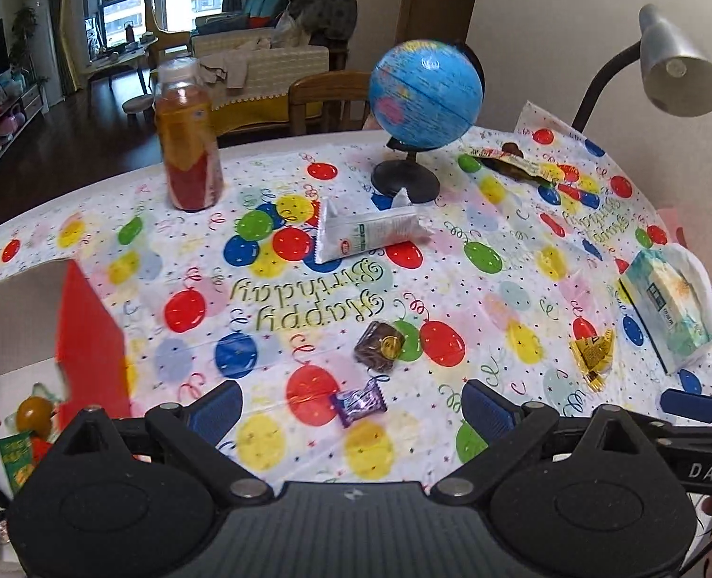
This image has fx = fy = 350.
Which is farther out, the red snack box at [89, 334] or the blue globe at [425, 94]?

The blue globe

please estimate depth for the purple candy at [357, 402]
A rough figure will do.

About 27 cm

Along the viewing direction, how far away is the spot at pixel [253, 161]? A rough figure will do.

About 49 cm

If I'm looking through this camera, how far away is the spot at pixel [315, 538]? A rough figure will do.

About 5 cm

